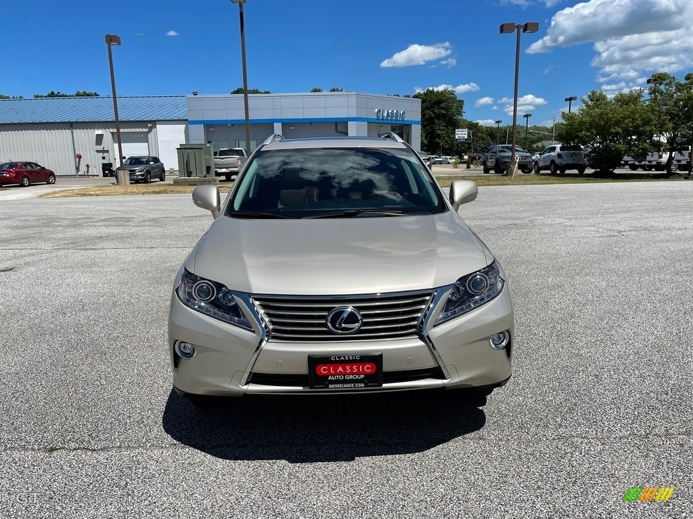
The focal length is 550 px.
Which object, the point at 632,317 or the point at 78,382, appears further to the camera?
the point at 632,317

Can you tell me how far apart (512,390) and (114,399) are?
263 centimetres

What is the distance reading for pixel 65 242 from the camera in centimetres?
988

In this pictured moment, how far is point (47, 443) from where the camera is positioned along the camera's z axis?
3.04m

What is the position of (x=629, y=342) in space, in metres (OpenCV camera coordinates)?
(2.31, 0.68, 4.46)

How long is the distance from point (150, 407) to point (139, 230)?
27.3ft

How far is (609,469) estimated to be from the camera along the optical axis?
2.73 metres

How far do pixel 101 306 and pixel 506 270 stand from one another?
190 inches

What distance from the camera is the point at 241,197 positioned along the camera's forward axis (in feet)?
13.5

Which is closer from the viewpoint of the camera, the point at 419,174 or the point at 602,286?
the point at 419,174

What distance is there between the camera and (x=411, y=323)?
268cm

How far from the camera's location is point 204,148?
25562 millimetres

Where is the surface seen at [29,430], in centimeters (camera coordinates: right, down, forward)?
(-186, 100, 319)

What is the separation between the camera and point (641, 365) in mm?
3992

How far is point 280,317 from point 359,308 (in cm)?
39

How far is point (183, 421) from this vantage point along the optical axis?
329cm

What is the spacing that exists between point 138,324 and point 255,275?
2809 millimetres

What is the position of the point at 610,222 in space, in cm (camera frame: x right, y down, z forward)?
(535, -75, 1106)

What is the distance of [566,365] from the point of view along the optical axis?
4.03 m

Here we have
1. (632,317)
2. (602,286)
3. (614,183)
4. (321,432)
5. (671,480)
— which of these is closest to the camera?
(671,480)

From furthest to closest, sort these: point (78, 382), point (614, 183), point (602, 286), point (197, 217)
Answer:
point (614, 183) → point (197, 217) → point (602, 286) → point (78, 382)

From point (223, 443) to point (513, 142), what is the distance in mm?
28177

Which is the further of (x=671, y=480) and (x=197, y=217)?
(x=197, y=217)
